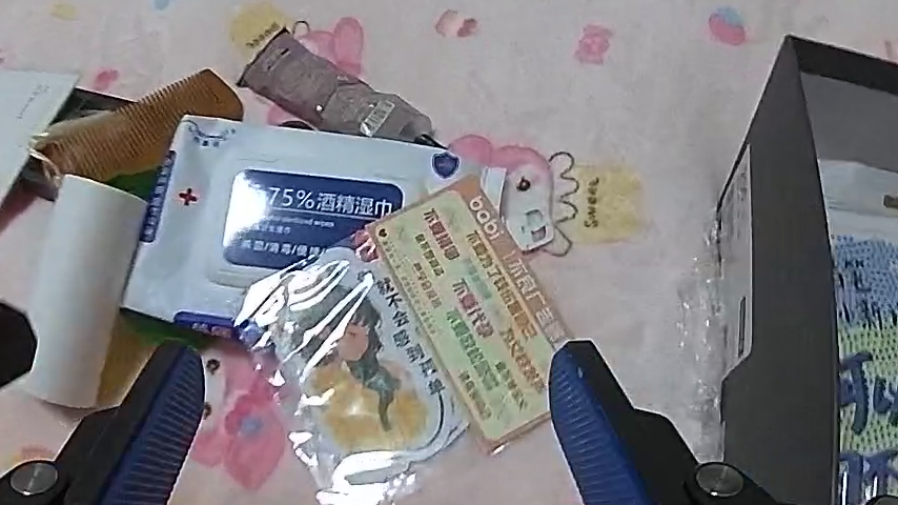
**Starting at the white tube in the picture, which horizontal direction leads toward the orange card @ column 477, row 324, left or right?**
right

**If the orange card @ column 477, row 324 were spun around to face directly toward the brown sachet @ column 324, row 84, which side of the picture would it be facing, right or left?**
left

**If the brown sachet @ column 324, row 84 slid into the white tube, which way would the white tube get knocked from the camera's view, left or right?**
left

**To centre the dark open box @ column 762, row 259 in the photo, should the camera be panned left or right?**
right

